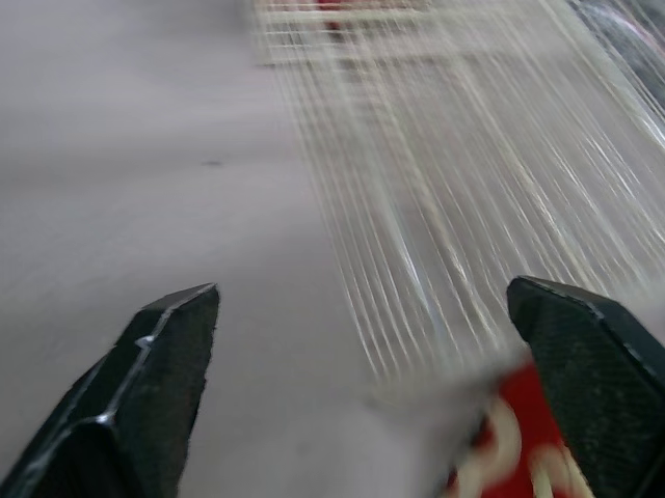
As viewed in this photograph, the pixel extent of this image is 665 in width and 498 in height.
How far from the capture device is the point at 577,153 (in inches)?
11.56

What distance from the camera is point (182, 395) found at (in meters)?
0.075

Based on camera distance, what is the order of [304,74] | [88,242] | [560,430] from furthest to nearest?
[304,74] > [88,242] > [560,430]

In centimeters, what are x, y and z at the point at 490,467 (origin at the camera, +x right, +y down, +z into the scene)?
(6.3, 8.5, 16.0)

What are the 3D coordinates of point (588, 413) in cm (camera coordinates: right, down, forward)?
(4.6, 2.8, 7.1)

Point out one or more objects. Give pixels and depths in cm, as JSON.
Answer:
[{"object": "red shoe", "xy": [519, 451], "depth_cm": 16.0}]

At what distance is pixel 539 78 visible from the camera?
32.5 centimetres

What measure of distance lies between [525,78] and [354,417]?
0.960ft

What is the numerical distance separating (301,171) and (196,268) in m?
0.085

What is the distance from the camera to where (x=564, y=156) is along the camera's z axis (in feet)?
0.946

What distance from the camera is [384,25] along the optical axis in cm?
31.2

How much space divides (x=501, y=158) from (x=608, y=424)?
23.6 centimetres

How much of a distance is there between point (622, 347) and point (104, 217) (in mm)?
224

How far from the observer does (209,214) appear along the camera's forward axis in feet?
0.726

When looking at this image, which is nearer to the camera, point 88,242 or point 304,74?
point 88,242

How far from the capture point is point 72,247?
7.88 inches

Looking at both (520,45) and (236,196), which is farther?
(520,45)

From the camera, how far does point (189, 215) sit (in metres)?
0.219
